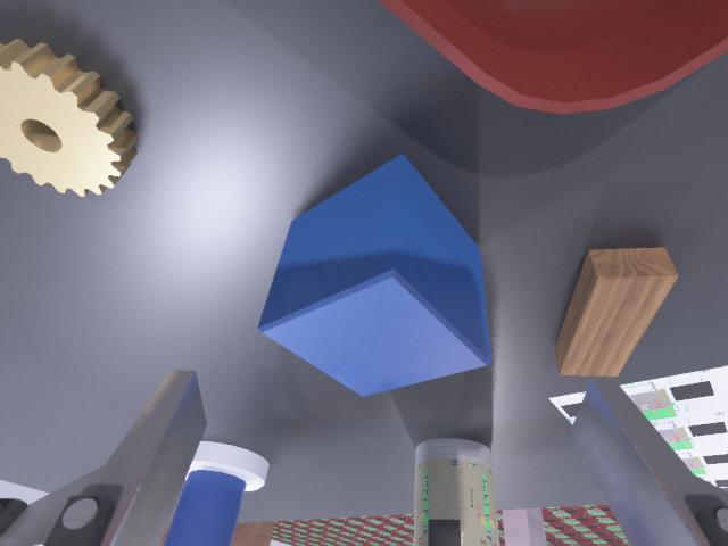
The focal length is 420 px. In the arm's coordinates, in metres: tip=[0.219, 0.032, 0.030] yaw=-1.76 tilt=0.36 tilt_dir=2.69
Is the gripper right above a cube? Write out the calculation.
Cube: at (380, 286)
Where the gripper would land: (397, 318)
Error right in the image ~ -0.006 m
Error up in the image ~ 0.014 m
Image right, in the arm's axes = (cos(yaw), sin(yaw)) = (cos(-1.76), sin(-1.76)) = (-0.188, -0.982)
Image up, in the arm's axes = (-sin(yaw), cos(yaw)) = (0.982, -0.188)
Move = error right * image right + error up * image up = -0.006 * (-0.188, -0.982) + 0.014 * (0.982, -0.188) = (0.015, 0.003) m
Goal = tip + move = (0.219, 0.032) + (0.015, 0.003) = (0.234, 0.035) m
Distance to move = sqrt(0.015**2 + 0.003**2) = 0.015 m
Lined up (within 0.02 m)? 0.015 < 0.02, so yes
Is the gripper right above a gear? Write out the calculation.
Gear: at (68, 113)
Where the gripper would land: (397, 318)
Error right in the image ~ -0.104 m
Error up in the image ~ 0.031 m
Image right, in the arm's axes = (cos(yaw), sin(yaw)) = (cos(-1.76), sin(-1.76)) = (-0.188, -0.982)
Image up, in the arm's axes = (-sin(yaw), cos(yaw)) = (0.982, -0.188)
Move = error right * image right + error up * image up = -0.104 * (-0.188, -0.982) + 0.031 * (0.982, -0.188) = (0.050, 0.096) m
Goal = tip + move = (0.219, 0.032) + (0.050, 0.096) = (0.269, 0.128) m
Distance to move = sqrt(0.050**2 + 0.096**2) = 0.108 m
Lined up (within 0.02 m)? 0.108 >= 0.02, so no
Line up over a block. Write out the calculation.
Block: at (612, 308)
Where the gripper would land: (397, 318)
Error right in the image ~ 0.084 m
Error up in the image ~ -0.032 m, ignoring height (the point only appears above the landing spot because of the viewpoint)
Image right, in the arm's axes = (cos(yaw), sin(yaw)) = (cos(-1.76), sin(-1.76)) = (-0.188, -0.982)
Image up, in the arm's axes = (-sin(yaw), cos(yaw)) = (0.982, -0.188)
Move = error right * image right + error up * image up = 0.084 * (-0.188, -0.982) + (-0.032) * (0.982, -0.188) = (-0.047, -0.076) m
Goal = tip + move = (0.219, 0.032) + (-0.047, -0.076) = (0.172, -0.044) m
Distance to move = sqrt((-0.047)**2 + (-0.076)**2) = 0.089 m
Lined up before moving (within 0.02 m)? 0.089 >= 0.02, so no
